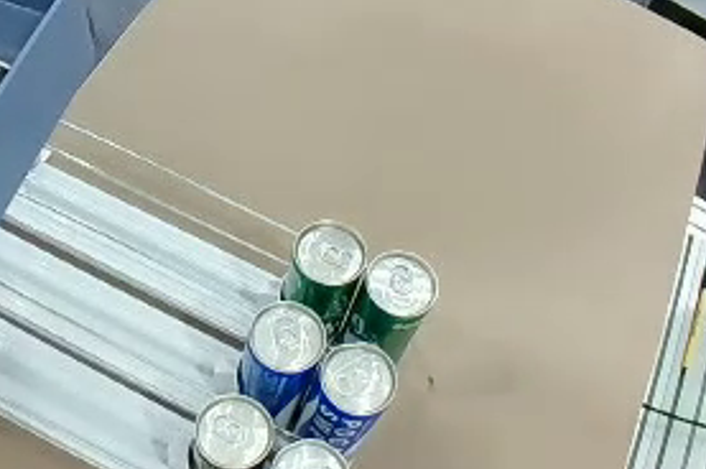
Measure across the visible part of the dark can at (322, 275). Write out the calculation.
Actual size: about 4.7 cm
Opposite edges: (290, 265), (356, 286)
Size in pixels = sqrt((356 - 290)^2 + (286 - 265)^2) = 69 px
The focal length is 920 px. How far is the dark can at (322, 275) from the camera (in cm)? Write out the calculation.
Depth = focal length * actual size / size in pixels = 920 * 4.7 / 69 = 62.7 cm
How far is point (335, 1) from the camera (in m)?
0.941
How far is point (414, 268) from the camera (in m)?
0.636
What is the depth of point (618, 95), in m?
0.936
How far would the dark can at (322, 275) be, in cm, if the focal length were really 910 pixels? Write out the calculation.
Depth = focal length * actual size / size in pixels = 910 * 4.7 / 69 = 62.0 cm
